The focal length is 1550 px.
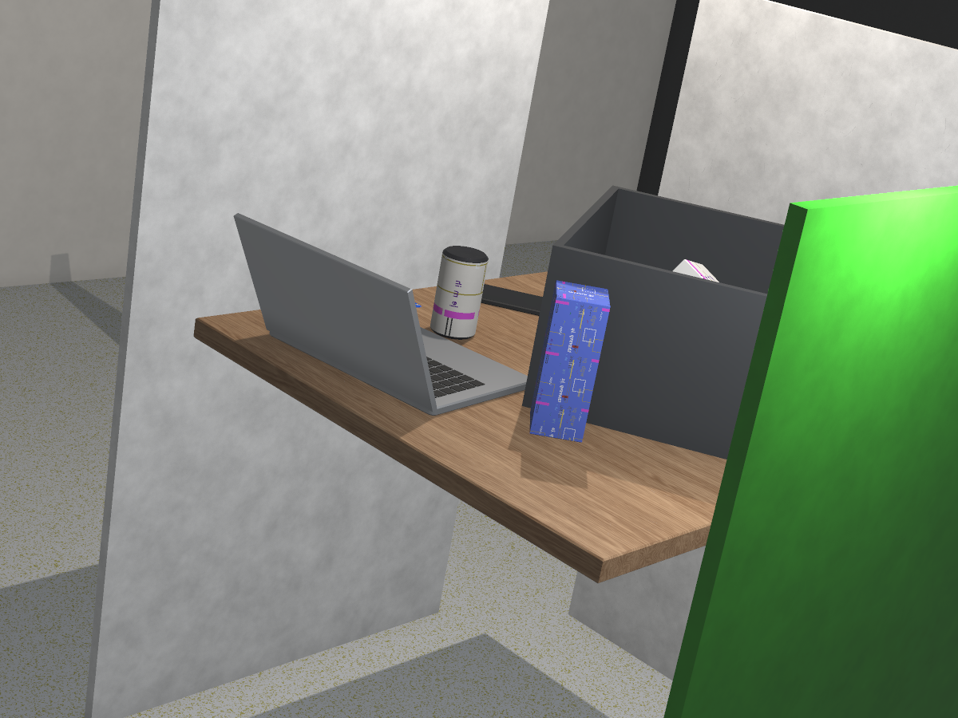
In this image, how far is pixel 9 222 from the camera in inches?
164.67

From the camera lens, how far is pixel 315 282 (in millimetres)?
1930

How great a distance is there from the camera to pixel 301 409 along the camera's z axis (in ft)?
8.266

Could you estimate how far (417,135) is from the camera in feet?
8.127

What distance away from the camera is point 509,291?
7.990 feet

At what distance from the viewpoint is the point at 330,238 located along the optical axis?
7.964 feet

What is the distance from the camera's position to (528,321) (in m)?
2.340

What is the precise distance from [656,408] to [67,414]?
1.963 metres

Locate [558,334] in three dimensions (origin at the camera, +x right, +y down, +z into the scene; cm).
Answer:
(9.7, -3.0, 187.8)

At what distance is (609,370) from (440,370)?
0.759 feet

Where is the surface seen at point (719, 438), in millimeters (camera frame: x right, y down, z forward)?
(304, 100, 1949)

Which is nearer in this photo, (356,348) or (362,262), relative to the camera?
(356,348)

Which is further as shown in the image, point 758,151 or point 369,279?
point 758,151

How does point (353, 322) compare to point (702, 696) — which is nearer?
point (702, 696)

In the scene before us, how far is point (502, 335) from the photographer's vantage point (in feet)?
7.407

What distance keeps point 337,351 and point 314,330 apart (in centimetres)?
4.1

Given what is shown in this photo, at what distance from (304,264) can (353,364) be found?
15.0 centimetres
